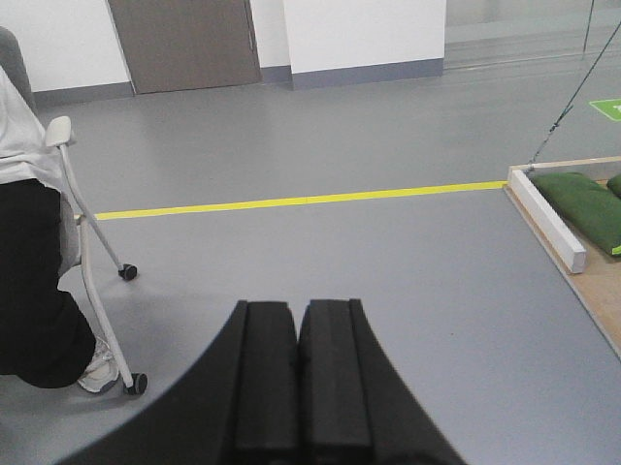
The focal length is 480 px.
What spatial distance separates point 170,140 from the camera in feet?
8.740

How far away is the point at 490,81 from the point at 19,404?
2.723 meters

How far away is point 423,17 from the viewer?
2.891m

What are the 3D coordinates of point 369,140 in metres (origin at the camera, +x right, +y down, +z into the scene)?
(0.339, -0.337, 2.346)

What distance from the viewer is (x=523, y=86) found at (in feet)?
8.854

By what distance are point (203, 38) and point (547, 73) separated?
7.117ft

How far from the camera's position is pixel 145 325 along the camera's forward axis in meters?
1.429

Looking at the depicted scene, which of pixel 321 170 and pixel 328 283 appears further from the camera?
pixel 321 170

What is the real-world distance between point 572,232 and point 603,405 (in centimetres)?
62.6

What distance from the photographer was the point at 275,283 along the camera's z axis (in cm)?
151.7

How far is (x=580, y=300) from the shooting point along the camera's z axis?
1297mm

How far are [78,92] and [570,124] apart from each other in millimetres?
3141

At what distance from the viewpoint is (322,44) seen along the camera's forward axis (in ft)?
9.864

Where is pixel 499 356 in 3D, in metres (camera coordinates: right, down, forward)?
(0.485, 0.359, 1.178)

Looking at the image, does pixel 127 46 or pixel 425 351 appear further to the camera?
pixel 127 46

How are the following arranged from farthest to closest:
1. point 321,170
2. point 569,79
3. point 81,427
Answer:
point 569,79 → point 321,170 → point 81,427

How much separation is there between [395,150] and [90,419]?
161.3 centimetres

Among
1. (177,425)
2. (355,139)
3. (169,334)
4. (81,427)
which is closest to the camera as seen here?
(177,425)

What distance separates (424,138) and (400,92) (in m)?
0.672

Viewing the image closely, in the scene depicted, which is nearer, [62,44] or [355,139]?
[355,139]

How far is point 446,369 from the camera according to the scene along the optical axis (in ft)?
3.823

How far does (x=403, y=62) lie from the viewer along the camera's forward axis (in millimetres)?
3033

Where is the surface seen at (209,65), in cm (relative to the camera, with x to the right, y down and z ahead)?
(-63.0, -100.7, 335.6)
